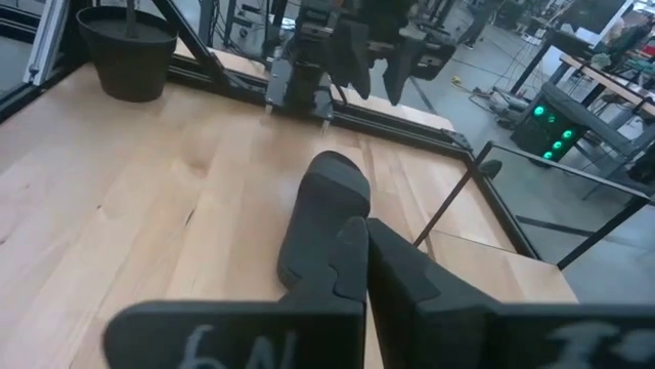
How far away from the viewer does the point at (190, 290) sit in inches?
12.2 inches
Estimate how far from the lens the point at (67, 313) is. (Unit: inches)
10.4 inches
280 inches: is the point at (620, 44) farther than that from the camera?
no
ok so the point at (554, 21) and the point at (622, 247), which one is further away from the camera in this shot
the point at (554, 21)
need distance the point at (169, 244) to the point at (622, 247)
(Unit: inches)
130.2 inches
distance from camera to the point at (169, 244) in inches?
13.3 inches
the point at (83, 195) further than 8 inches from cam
yes
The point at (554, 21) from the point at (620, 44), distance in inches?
26.9 inches
